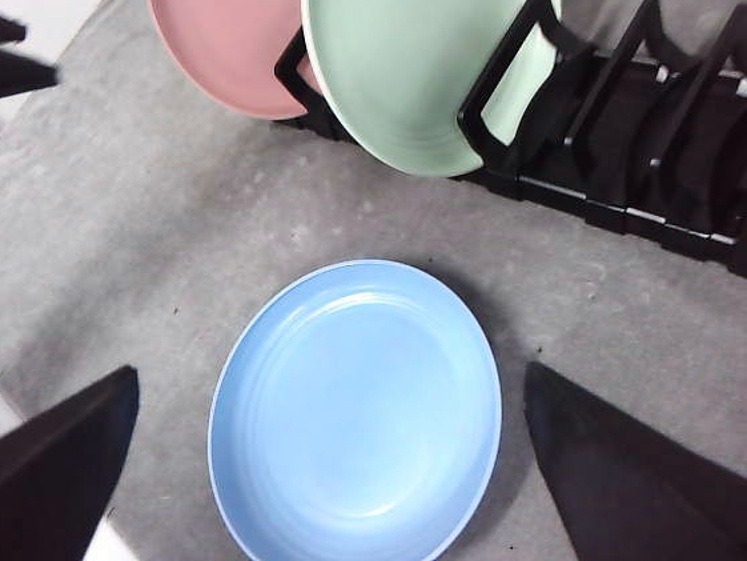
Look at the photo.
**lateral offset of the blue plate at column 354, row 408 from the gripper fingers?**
Right: 1.4 centimetres.

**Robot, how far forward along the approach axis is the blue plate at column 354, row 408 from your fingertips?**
Approximately 21.6 centimetres.

